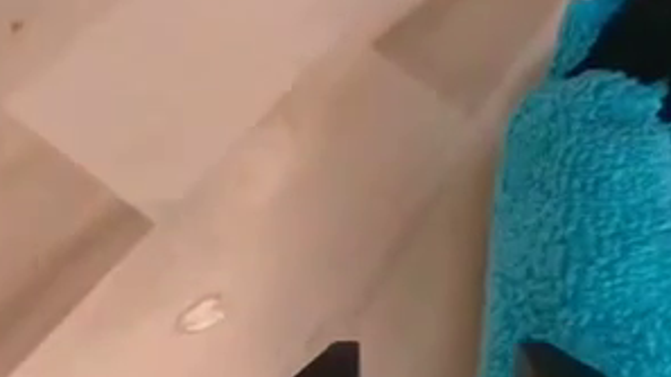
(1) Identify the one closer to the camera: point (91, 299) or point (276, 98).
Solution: point (91, 299)
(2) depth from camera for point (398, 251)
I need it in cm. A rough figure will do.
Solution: 16
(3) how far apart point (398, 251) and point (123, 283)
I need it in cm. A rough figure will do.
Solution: 6
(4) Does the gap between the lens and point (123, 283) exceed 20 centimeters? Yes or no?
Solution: No
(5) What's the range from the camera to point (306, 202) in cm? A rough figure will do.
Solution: 16
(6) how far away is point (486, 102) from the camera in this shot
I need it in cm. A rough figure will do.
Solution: 19
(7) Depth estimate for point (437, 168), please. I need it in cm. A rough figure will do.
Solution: 17
